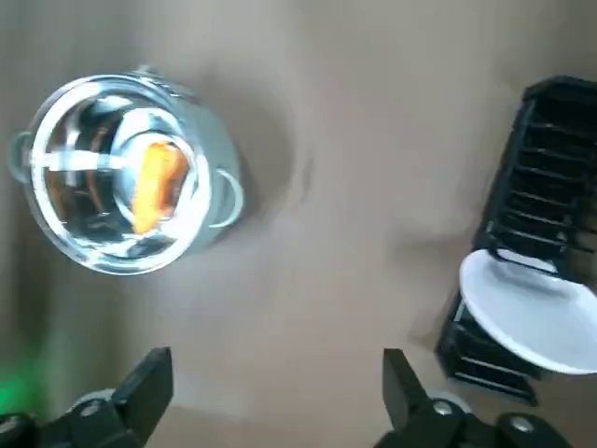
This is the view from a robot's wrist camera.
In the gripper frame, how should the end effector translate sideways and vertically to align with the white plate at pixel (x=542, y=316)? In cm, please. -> right: 30.5 centimeters, down: 9.0 centimeters
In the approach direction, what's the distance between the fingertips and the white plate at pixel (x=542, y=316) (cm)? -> about 27.6 centimeters
